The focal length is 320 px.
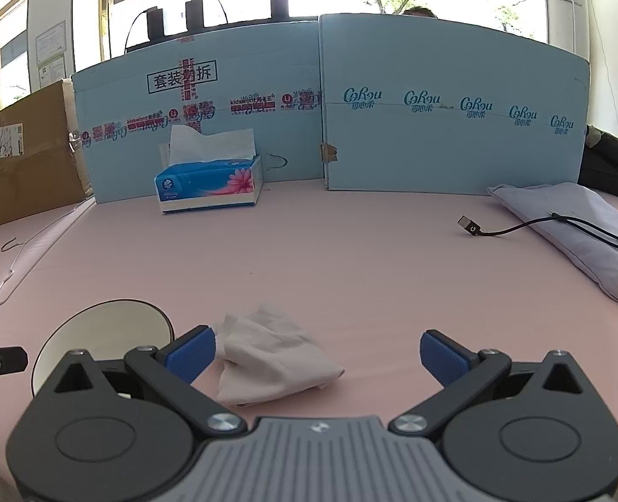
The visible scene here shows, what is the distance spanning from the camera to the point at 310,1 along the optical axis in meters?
2.591

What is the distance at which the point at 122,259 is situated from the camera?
1.212 feet

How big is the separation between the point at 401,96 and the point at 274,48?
0.733ft

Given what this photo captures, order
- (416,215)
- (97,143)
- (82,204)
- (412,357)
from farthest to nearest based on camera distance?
(82,204)
(97,143)
(416,215)
(412,357)

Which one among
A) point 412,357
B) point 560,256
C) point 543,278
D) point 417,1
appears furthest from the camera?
point 417,1

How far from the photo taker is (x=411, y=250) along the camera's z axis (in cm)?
34.9

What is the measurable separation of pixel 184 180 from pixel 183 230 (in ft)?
0.267

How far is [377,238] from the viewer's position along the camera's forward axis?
376 millimetres

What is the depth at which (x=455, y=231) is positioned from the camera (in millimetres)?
381

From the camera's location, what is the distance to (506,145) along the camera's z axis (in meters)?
0.429

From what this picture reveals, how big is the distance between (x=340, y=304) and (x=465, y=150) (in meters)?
0.344

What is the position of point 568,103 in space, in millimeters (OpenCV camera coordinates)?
(444, -256, 366)

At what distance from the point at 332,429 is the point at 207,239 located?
0.376m

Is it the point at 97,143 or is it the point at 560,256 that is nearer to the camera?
the point at 560,256

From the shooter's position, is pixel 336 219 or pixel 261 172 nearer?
pixel 336 219

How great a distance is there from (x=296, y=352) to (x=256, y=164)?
1.140 feet

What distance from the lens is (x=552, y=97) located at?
370mm

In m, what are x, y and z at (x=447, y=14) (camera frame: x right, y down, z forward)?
(1.528, -2.671, 2.598)

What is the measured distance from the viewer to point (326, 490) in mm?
37

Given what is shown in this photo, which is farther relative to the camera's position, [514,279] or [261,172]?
[261,172]

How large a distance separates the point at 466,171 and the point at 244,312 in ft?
1.334

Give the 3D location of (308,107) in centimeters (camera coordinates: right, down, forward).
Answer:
(-0.2, -24.2, 50.2)

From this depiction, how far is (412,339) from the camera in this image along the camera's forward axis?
23.8cm
